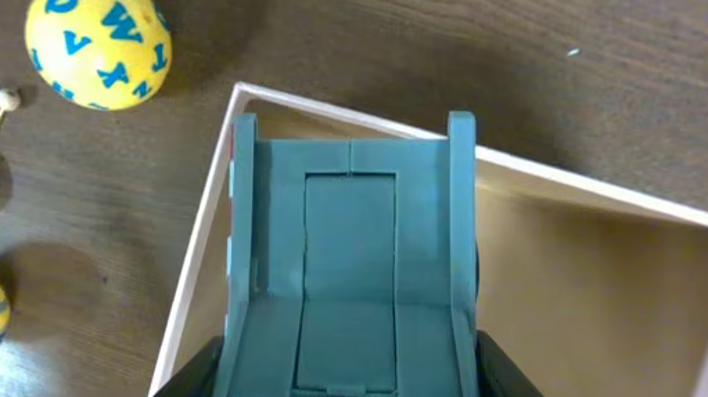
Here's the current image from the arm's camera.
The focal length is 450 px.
Looking through the camera, the spot at x=374, y=295 is about 8.8 cm away.
For the spot at x=223, y=186 versus the spot at x=453, y=215, closer to the camera is the spot at x=453, y=215.
In this image, the depth of the spot at x=553, y=155 is roughly 25.6 cm.
